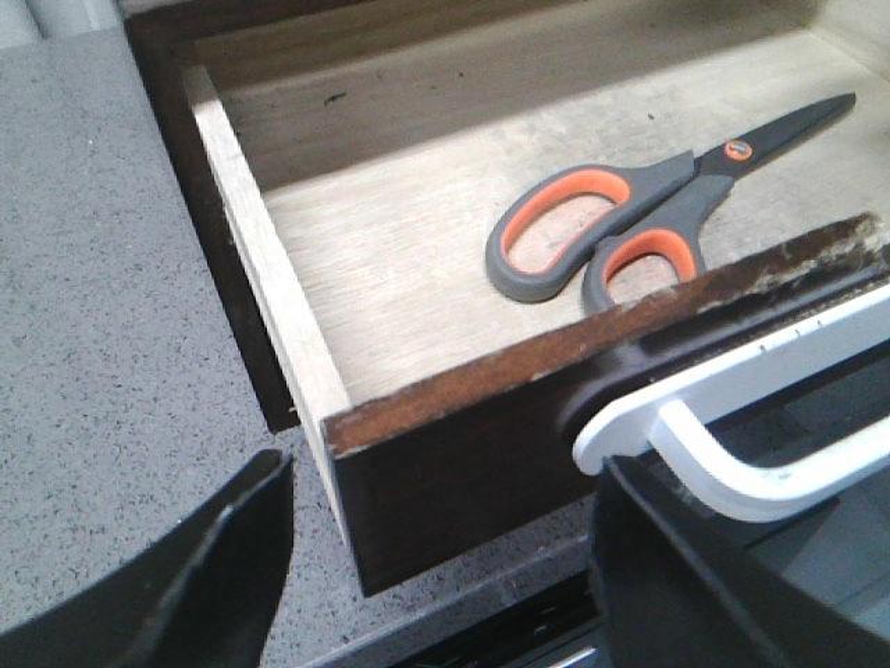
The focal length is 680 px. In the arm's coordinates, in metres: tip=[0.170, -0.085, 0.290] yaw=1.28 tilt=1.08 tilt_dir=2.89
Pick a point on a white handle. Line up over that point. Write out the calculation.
White handle: at (662, 414)
Spot straight below the gripper: (452, 648)
Gap right in the picture ~ 0.050 m
Gap up in the picture ~ 0.036 m
Picture right, in the arm's axes = (cos(yaw), sin(yaw)) = (cos(1.28), sin(1.28)) = (0.287, 0.958)
Picture up, in the arm's axes = (-sin(yaw), cos(yaw)) = (-0.958, 0.287)
Move = gap right * picture right + gap up * picture up = 0.050 * (0.287, 0.958) + 0.036 * (-0.958, 0.287) = (-0.020, 0.058) m
Target = tip + move = (0.170, -0.085) + (-0.020, 0.058) = (0.150, -0.027) m
Length of the move = sqrt((-0.020)**2 + 0.058**2) = 0.061 m
Lined up before the move (within 0.02 m)? 0.061 >= 0.02, so no
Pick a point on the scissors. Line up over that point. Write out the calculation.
Scissors: at (659, 202)
Spot straight below the gripper: (452, 648)
Gap right in the picture ~ 0.082 m
Gap up in the picture ~ 0.160 m
Picture right, in the arm's axes = (cos(yaw), sin(yaw)) = (cos(1.28), sin(1.28)) = (0.287, 0.958)
Picture up, in the arm's axes = (-sin(yaw), cos(yaw)) = (-0.958, 0.287)
Move = gap right * picture right + gap up * picture up = 0.082 * (0.287, 0.958) + 0.160 * (-0.958, 0.287) = (-0.130, 0.124) m
Target = tip + move = (0.170, -0.085) + (-0.130, 0.124) = (0.040, 0.039) m
Length of the move = sqrt((-0.130)**2 + 0.124**2) = 0.180 m
Lined up before the move (within 0.02 m)? 0.180 >= 0.02, so no
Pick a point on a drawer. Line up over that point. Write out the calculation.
Drawer: at (353, 142)
Spot straight below the gripper: (452, 648)
Gap right in the picture ~ -0.045 m
Gap up in the picture ~ 0.205 m
Picture right, in the arm's axes = (cos(yaw), sin(yaw)) = (cos(1.28), sin(1.28)) = (0.287, 0.958)
Picture up, in the arm's axes = (-sin(yaw), cos(yaw)) = (-0.958, 0.287)
Move = gap right * picture right + gap up * picture up = -0.045 * (0.287, 0.958) + 0.205 * (-0.958, 0.287) = (-0.209, 0.016) m
Target = tip + move = (0.170, -0.085) + (-0.209, 0.016) = (-0.039, -0.069) m
Length of the move = sqrt((-0.209)**2 + 0.016**2) = 0.210 m
Lined up before the move (within 0.02 m)? 0.210 >= 0.02, so no
